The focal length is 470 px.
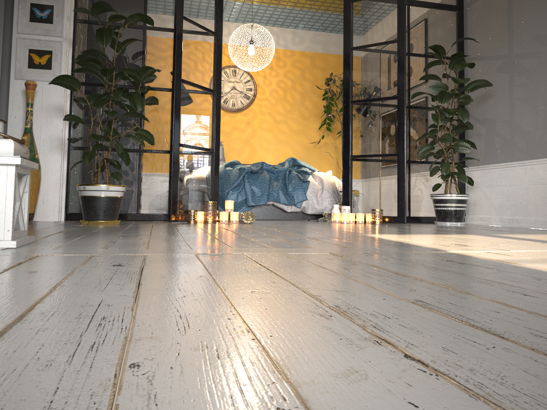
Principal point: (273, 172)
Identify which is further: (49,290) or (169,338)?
(49,290)

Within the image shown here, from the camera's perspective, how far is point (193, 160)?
13.6ft

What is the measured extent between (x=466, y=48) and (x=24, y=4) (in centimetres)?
435

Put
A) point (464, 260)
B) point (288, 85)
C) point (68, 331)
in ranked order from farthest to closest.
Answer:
1. point (288, 85)
2. point (464, 260)
3. point (68, 331)

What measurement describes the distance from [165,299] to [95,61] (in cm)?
353

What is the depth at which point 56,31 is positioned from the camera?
4041 millimetres

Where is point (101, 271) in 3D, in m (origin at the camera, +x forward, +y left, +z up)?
(1.14, 0.41, -0.24)

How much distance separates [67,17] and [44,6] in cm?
20

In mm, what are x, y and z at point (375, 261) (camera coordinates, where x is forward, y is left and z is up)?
(1431, -308, -270)

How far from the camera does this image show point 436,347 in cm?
57

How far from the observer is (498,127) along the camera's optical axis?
15.2ft

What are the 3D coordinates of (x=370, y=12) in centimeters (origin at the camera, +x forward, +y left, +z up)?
(473, -98, 161)

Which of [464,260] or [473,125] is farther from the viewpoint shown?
[473,125]

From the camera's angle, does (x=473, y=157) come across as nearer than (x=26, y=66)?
No

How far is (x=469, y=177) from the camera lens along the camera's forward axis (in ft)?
15.1

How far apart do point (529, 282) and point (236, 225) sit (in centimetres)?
276

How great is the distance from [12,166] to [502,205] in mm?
4228

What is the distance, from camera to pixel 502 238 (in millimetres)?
2615

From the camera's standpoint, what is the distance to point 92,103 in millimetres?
3791

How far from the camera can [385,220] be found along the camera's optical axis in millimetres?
4500

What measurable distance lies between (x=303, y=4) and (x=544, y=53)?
3432 millimetres

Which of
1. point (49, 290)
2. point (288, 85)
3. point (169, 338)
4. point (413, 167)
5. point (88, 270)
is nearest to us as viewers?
point (169, 338)

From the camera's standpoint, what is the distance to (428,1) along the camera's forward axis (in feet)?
16.8
